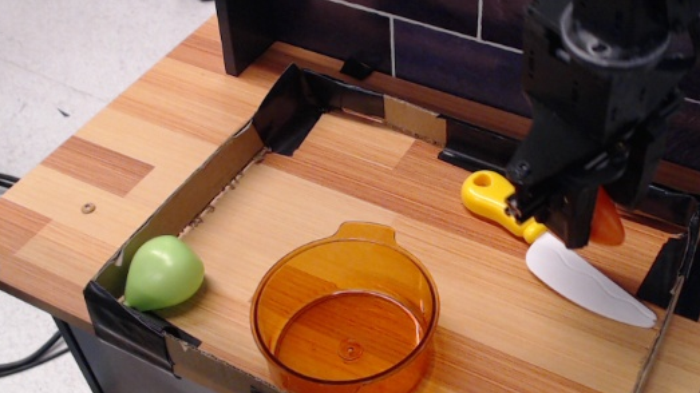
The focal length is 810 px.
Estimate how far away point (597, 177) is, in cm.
39.2
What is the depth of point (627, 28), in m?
0.28
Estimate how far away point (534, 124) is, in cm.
33.3
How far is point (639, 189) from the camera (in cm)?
37.4
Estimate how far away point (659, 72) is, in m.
0.35
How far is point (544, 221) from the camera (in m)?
0.38
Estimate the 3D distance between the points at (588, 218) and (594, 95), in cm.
6.4
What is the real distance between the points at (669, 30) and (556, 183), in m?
0.08
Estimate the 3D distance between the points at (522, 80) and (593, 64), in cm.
5.3
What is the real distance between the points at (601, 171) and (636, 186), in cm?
2.1
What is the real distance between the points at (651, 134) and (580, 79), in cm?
5.8
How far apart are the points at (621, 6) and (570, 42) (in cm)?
2.5
